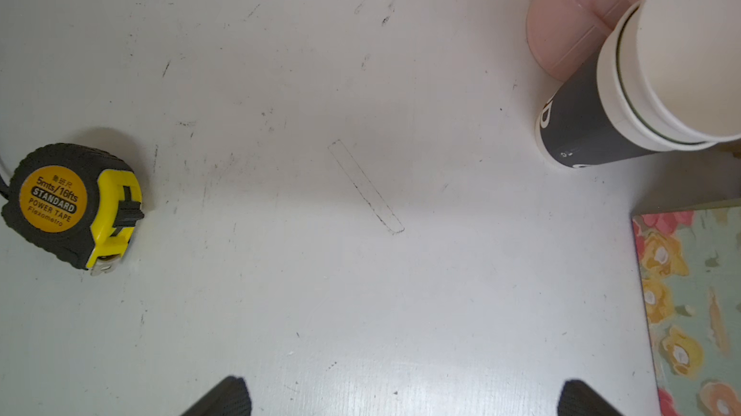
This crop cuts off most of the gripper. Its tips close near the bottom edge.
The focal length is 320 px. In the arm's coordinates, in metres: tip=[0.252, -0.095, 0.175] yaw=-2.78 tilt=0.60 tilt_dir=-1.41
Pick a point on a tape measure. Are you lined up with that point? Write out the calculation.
Tape measure: at (73, 192)
Spot straight below the gripper: (372, 312)
Offset right in the image: about -0.199 m
Offset up in the image: about 0.081 m
Image right, in the arm's axes = (cos(yaw), sin(yaw)) = (cos(-2.78), sin(-2.78)) = (-0.935, -0.354)
Image up, in the arm's axes = (-sin(yaw), cos(yaw)) = (0.354, -0.935)
Move = offset right * image right + offset up * image up = -0.199 * (-0.935, -0.354) + 0.081 * (0.354, -0.935) = (0.215, -0.005) m
Target = tip + move = (0.252, -0.095) + (0.215, -0.005) = (0.467, -0.100) m
Distance to move = sqrt(0.215^2 + (-0.005)^2) = 0.215 m
Lined up (within 0.02 m)? 0.215 >= 0.02, so no
